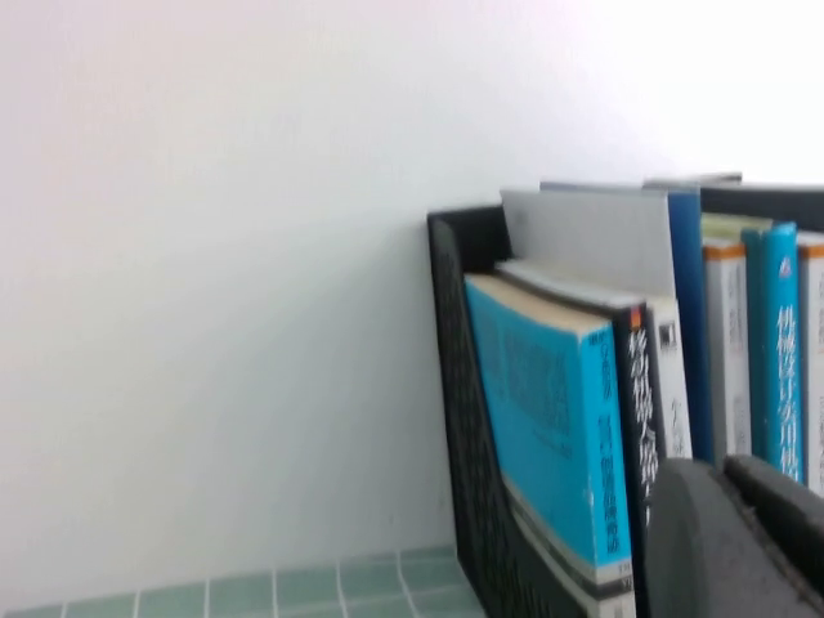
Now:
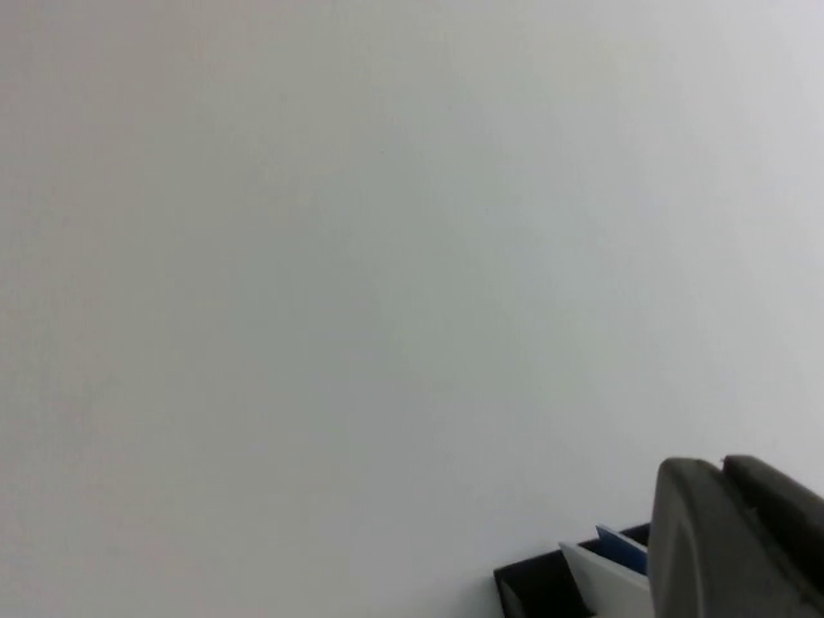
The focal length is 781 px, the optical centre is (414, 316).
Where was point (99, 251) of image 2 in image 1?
out of view
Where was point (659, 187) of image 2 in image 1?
out of view
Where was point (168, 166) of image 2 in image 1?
out of view
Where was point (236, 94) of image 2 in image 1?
out of view
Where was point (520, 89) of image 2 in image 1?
out of view
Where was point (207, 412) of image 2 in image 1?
out of view
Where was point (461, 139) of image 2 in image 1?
out of view
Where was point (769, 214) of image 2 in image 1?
out of view
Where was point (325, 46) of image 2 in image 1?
out of view
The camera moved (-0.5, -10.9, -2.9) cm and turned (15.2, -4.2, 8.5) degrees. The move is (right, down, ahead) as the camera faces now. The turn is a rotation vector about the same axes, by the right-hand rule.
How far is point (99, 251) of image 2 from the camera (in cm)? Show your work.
In image 1: out of view, so can't triangulate
Depth ≈ 50.4 cm
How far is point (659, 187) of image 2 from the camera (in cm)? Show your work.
In image 1: out of view, so can't triangulate
Depth ≈ 58.8 cm
